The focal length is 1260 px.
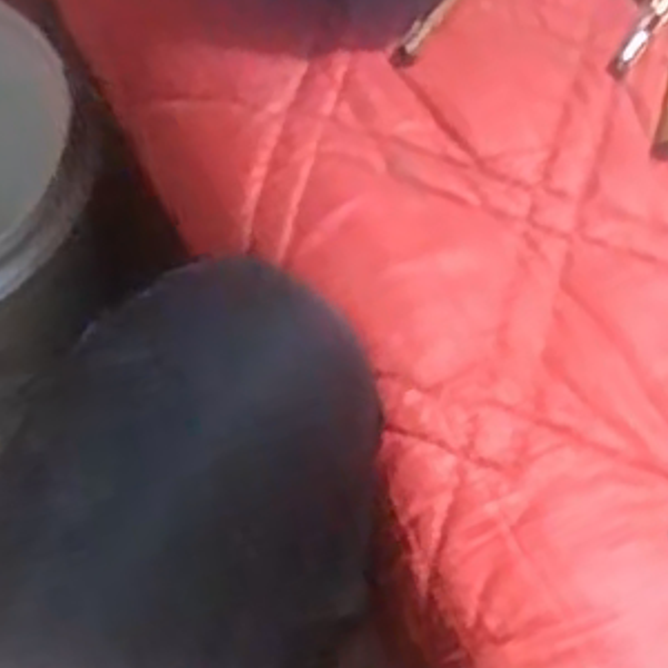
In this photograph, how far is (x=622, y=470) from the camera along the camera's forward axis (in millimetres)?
423

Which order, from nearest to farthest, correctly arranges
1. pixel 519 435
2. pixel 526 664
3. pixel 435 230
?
pixel 526 664 → pixel 519 435 → pixel 435 230

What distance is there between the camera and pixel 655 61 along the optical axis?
522mm

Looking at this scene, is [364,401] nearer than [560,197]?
Yes

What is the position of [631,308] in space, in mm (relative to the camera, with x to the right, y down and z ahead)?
(110, -10, 462)

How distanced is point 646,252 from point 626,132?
0.059 metres

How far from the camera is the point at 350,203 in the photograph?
1.569 ft

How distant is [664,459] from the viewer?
1.399 ft

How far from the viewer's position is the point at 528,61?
20.69 inches

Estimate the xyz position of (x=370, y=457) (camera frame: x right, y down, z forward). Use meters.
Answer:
(0.012, 0.040, 0.405)

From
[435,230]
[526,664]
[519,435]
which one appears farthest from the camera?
[435,230]

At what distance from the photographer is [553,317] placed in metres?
0.457

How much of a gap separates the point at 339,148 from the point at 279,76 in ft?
0.153

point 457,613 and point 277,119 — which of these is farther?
point 277,119

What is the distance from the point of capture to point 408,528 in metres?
0.413

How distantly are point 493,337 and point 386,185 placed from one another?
0.257 feet

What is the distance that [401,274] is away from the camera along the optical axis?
18.15 inches

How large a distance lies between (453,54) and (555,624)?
0.815 ft

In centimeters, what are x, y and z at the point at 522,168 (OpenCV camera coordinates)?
(7.5, -6.6, 49.5)

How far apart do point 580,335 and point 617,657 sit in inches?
4.69

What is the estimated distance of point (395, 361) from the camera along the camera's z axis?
0.436 m

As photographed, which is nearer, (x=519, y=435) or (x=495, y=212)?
(x=519, y=435)

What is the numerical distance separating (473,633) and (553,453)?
6.8 cm
